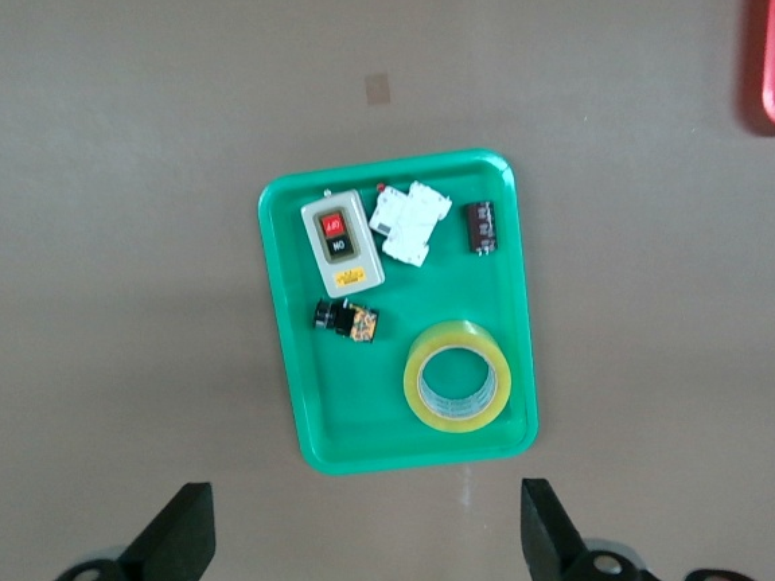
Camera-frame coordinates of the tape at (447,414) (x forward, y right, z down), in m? (0.548, 0.047, 0.127)
